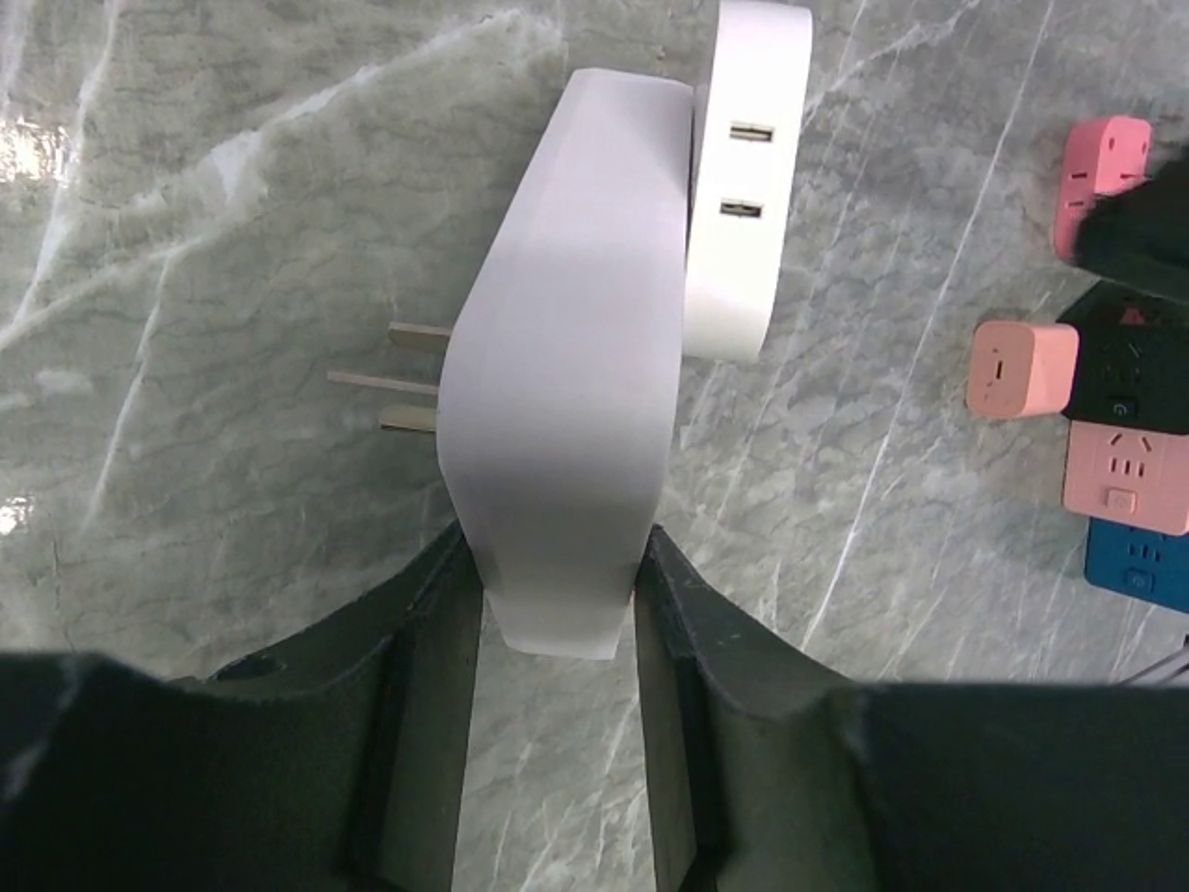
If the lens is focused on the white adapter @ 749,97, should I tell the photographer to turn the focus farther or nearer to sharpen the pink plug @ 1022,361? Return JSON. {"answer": "farther"}
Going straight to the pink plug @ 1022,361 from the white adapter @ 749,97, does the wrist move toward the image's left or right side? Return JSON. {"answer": "right"}
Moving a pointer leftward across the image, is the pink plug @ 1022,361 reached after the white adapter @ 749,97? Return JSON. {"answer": "no"}
